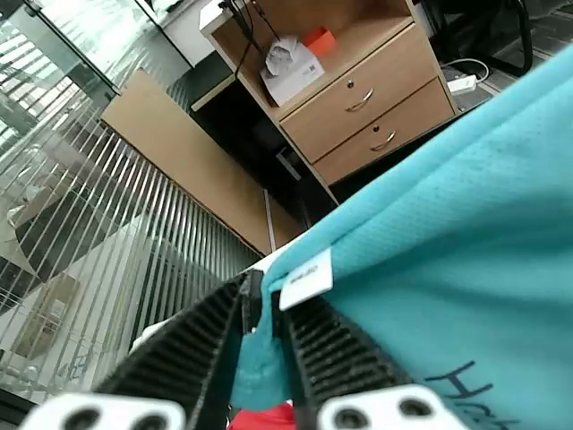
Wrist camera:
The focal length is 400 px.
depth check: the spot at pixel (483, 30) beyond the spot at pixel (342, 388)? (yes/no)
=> yes
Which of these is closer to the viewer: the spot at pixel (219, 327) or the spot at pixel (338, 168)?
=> spot at pixel (219, 327)
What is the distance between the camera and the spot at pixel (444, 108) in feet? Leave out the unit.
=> 4.7
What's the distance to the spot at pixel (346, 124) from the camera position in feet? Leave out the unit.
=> 4.9
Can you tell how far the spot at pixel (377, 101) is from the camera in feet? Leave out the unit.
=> 4.7
